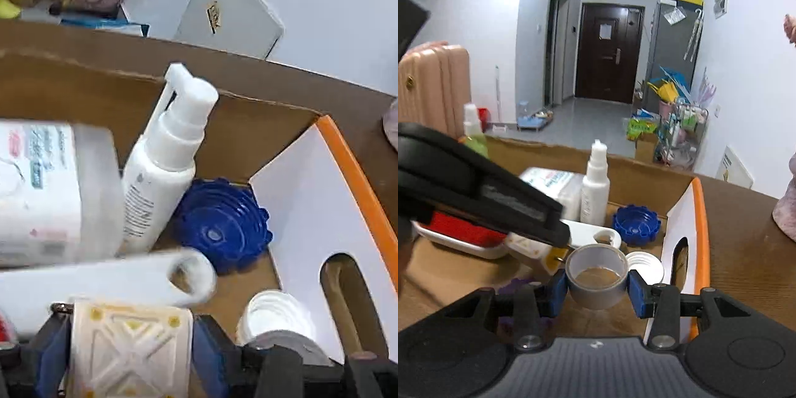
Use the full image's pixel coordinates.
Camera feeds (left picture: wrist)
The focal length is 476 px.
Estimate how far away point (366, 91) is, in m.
0.496
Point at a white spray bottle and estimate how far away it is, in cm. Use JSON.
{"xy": [168, 160], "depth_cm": 19.4}
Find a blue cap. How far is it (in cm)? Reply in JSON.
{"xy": [222, 223], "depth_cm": 24.6}
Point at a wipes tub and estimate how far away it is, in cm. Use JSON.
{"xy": [16, 191], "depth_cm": 18.5}
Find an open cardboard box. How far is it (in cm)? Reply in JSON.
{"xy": [22, 84], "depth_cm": 21.6}
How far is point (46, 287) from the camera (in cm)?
18.2
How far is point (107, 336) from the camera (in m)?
0.137
